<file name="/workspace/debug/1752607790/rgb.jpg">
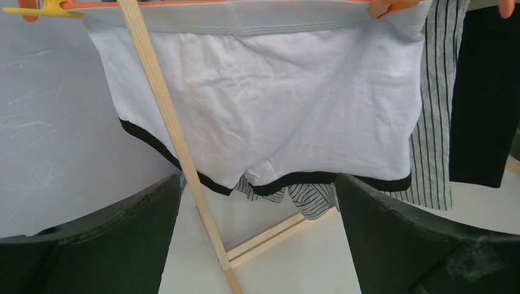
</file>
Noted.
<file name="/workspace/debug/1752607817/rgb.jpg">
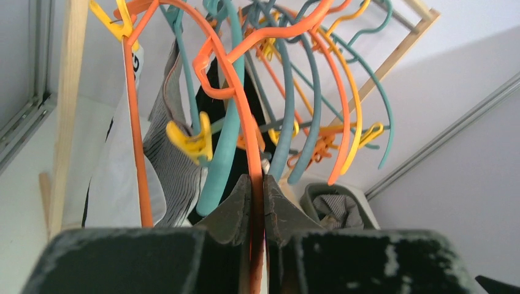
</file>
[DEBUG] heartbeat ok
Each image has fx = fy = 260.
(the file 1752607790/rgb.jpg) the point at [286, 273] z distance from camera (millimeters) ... 419
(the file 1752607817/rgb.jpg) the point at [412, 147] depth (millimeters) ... 976
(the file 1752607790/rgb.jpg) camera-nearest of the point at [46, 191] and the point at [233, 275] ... point at [46, 191]
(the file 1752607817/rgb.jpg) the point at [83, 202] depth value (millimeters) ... 523
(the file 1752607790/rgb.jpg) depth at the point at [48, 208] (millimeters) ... 339
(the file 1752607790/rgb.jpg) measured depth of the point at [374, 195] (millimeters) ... 106
